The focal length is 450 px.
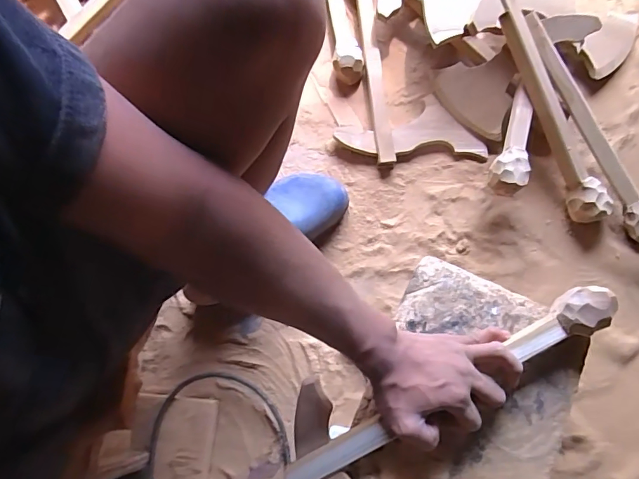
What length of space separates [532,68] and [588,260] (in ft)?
0.993

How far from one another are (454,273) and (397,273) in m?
0.170

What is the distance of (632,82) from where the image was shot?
0.665m

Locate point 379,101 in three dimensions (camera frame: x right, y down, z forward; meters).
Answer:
(0.102, -0.230, 0.736)

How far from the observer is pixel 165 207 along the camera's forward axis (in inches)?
10.86

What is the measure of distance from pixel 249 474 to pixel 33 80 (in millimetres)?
575

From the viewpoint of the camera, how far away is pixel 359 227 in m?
0.697

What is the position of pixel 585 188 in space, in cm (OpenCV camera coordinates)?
(38.4, -7.4, 60.5)

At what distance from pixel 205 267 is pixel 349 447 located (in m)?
0.250

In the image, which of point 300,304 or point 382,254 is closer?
point 300,304

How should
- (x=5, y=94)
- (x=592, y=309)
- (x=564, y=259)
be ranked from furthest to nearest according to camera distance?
1. (x=564, y=259)
2. (x=592, y=309)
3. (x=5, y=94)

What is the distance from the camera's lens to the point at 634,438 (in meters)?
0.570

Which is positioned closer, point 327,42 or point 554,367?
point 554,367

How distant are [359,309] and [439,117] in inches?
16.87

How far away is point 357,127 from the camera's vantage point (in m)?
0.712

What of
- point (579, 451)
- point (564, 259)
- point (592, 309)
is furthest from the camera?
point (564, 259)

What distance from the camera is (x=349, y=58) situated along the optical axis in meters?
0.701

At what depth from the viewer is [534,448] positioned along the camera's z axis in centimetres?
45.5

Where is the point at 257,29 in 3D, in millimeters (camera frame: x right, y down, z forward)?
(-36, -128, 274)

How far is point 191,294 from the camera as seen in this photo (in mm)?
635

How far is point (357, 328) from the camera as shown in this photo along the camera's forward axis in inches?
15.62

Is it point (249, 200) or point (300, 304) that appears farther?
point (300, 304)
